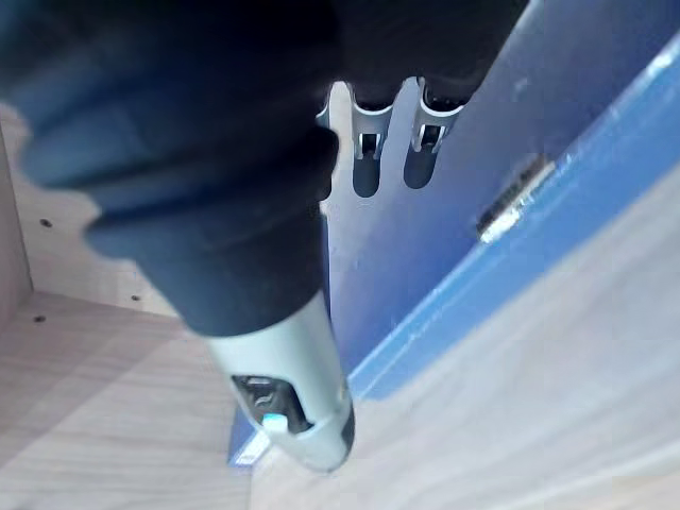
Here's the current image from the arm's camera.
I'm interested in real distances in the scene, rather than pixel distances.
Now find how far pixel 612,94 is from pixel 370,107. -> 3.1 inches
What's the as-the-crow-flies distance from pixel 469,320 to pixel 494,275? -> 1.1 inches
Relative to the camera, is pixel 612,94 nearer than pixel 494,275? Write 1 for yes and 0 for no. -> 1
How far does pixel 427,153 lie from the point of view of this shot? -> 5.8 inches
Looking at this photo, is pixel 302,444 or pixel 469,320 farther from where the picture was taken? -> Pixel 469,320
